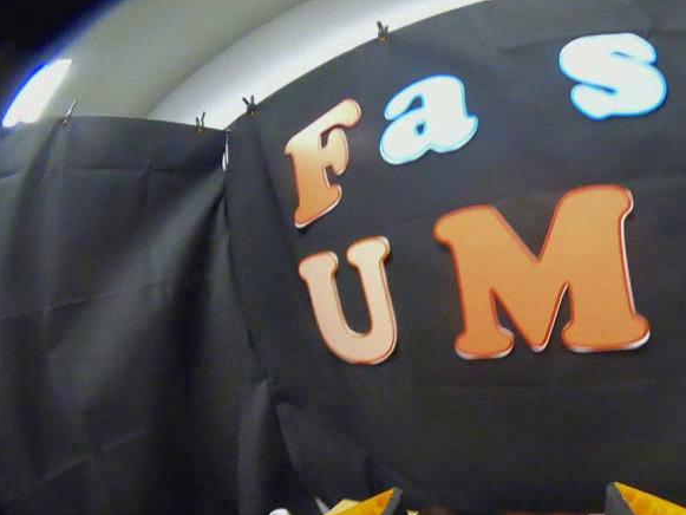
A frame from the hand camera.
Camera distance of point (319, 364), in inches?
Around 37.1in.

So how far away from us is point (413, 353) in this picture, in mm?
About 740mm from the camera.

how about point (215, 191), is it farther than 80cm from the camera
yes

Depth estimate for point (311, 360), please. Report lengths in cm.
96.5cm or so.

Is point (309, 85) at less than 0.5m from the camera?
no

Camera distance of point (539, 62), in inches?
Depth: 23.1in.

